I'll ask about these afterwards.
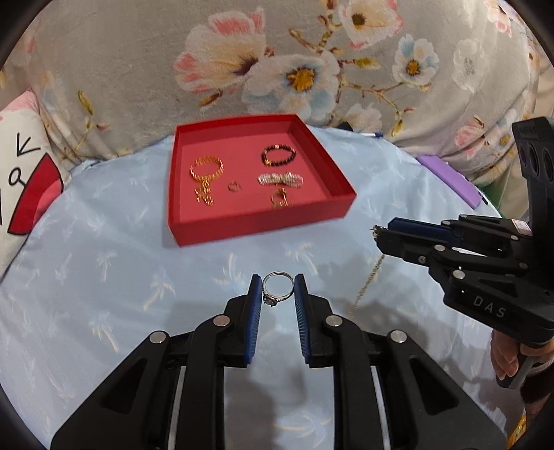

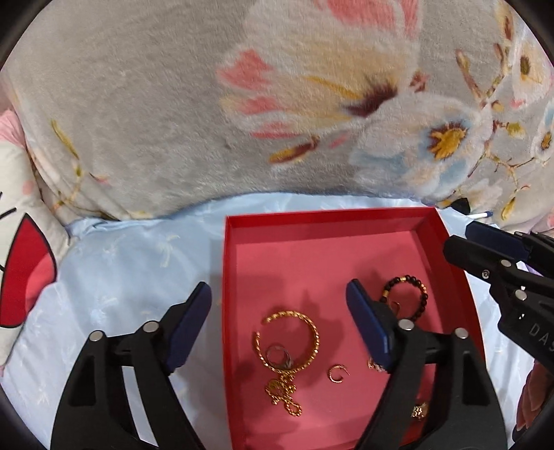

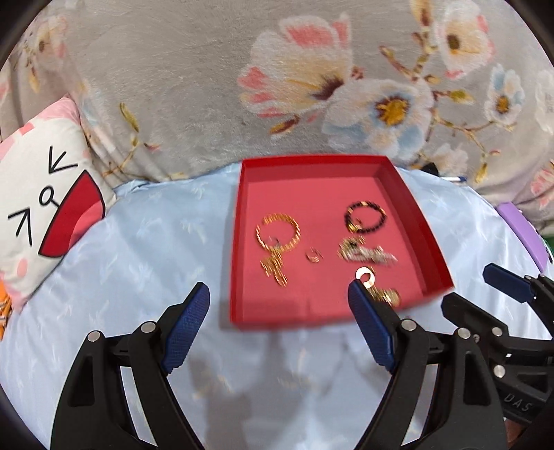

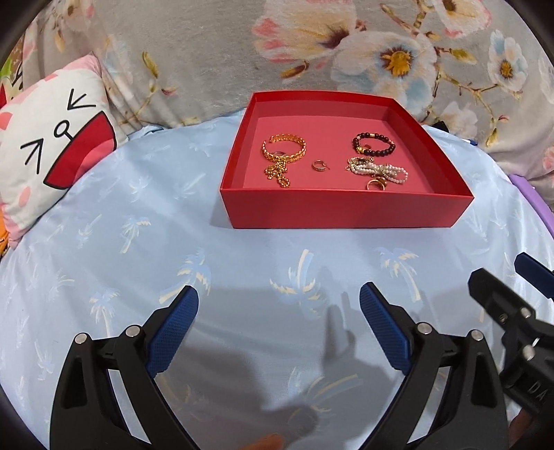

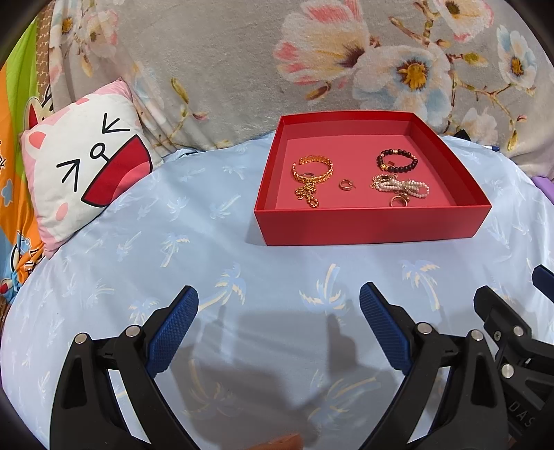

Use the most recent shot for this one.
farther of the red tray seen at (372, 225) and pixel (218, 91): pixel (218, 91)
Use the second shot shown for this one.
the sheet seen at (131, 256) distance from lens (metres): 0.224
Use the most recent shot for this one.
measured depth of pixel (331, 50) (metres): 0.273
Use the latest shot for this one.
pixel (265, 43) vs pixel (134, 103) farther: pixel (134, 103)
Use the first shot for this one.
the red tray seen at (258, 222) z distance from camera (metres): 0.253
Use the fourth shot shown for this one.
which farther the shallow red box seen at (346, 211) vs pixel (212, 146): pixel (212, 146)
